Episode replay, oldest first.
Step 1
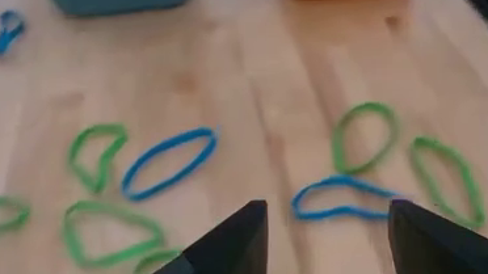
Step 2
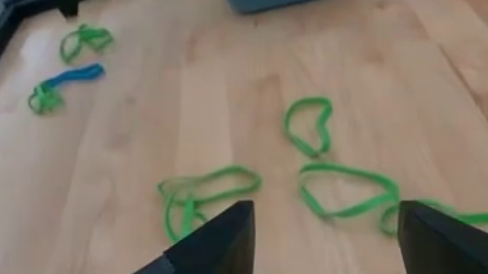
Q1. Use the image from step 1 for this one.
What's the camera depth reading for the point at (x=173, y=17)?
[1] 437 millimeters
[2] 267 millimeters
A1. [1] 437 millimeters

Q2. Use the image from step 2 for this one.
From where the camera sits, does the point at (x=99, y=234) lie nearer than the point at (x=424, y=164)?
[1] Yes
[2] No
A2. [2] No

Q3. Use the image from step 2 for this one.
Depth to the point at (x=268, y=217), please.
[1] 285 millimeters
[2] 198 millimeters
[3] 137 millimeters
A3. [1] 285 millimeters

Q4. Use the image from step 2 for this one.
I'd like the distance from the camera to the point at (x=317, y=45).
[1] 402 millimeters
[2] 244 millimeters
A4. [1] 402 millimeters

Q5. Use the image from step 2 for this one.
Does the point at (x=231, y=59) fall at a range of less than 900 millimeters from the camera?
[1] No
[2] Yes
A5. [2] Yes

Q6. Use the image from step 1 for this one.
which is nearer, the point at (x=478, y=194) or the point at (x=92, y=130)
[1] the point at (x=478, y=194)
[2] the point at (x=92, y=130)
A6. [1] the point at (x=478, y=194)

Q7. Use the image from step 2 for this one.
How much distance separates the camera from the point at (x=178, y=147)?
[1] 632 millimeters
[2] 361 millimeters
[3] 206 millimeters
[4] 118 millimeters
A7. [2] 361 millimeters

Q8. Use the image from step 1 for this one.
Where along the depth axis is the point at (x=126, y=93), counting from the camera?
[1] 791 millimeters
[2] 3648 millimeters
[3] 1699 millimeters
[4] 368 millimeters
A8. [4] 368 millimeters

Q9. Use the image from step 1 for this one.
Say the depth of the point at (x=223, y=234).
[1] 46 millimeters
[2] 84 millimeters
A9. [2] 84 millimeters

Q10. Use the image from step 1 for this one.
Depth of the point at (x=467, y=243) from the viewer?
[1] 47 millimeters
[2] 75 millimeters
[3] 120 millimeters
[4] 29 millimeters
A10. [2] 75 millimeters

